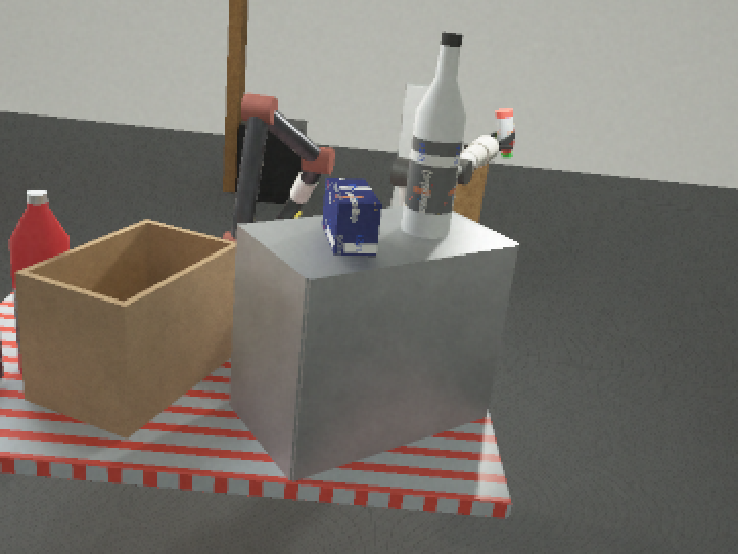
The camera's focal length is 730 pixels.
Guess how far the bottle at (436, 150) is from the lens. 1058 mm
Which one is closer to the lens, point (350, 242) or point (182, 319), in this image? point (350, 242)
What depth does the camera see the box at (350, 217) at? 991 mm
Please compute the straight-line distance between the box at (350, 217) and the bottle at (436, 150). 175 mm
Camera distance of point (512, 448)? 2327 mm
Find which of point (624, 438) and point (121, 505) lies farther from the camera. point (624, 438)
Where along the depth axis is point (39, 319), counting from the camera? 1089 mm
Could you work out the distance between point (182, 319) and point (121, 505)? 988 mm
